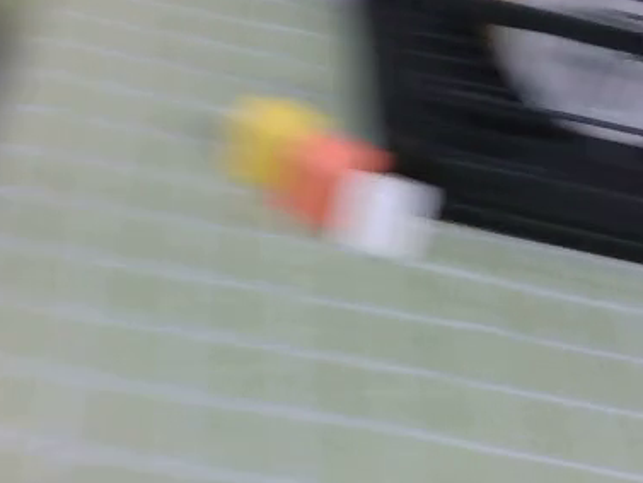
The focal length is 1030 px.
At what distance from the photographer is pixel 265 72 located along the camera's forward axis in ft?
2.19

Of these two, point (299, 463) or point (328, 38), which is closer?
point (299, 463)

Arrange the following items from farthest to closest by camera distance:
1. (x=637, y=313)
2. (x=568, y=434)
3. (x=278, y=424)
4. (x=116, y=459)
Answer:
(x=637, y=313) > (x=568, y=434) > (x=278, y=424) > (x=116, y=459)

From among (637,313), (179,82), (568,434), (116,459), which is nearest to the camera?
(116,459)

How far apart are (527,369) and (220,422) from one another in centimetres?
16.2

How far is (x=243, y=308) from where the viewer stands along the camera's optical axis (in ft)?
1.59

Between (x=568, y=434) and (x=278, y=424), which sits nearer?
(x=278, y=424)

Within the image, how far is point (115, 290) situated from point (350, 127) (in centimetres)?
22.4

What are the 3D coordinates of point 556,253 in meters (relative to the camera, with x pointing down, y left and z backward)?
(0.007, -0.133, -0.590)

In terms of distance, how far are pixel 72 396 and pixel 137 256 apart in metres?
0.10

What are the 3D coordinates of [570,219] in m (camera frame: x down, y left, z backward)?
(-0.012, -0.139, -0.587)

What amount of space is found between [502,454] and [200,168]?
229mm

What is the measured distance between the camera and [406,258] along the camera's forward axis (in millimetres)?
548

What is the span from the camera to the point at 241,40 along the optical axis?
27.39 inches

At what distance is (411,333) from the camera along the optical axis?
0.50 meters

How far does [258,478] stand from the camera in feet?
1.32

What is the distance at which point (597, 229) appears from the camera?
59.0cm

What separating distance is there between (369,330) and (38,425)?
0.17 meters

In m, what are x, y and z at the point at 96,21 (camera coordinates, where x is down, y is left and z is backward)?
(-0.140, 0.144, -0.666)

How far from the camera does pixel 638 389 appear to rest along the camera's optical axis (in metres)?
0.51

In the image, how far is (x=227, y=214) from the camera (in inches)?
21.26

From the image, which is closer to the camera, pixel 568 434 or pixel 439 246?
pixel 568 434

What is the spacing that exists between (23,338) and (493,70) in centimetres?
39.1
